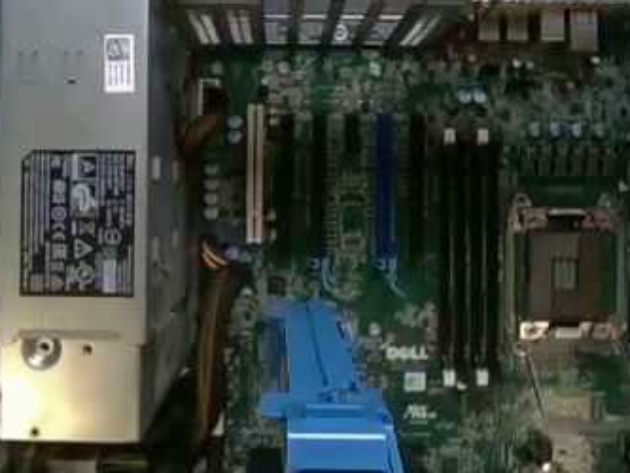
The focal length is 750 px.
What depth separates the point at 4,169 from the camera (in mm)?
319

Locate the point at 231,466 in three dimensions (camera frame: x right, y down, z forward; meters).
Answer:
(-0.053, 0.144, 0.476)

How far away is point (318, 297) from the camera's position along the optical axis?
1.568 feet

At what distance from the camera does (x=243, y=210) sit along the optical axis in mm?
467

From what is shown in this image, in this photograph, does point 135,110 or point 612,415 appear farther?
point 612,415

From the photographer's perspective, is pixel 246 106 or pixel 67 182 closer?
pixel 67 182

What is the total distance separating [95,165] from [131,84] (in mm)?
39

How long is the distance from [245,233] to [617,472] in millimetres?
285

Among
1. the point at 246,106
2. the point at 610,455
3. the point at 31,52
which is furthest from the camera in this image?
the point at 610,455

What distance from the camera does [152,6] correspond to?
1.075ft

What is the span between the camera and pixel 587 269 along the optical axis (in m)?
0.48

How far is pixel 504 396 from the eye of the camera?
48.9 centimetres

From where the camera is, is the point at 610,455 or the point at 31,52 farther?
the point at 610,455

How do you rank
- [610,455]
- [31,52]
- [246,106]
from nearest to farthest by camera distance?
1. [31,52]
2. [246,106]
3. [610,455]

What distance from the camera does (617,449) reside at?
496mm

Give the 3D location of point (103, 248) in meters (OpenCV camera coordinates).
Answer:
(-0.093, 0.005, 0.324)

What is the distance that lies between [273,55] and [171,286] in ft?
0.56

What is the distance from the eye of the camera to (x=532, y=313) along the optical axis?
484 mm

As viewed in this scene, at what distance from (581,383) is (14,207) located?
362mm

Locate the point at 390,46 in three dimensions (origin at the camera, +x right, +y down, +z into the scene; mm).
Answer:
(47, -120, 464)

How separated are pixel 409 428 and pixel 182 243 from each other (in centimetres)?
19.3

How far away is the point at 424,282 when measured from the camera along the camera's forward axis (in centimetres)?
48.1

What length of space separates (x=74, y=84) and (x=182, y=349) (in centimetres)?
17.0
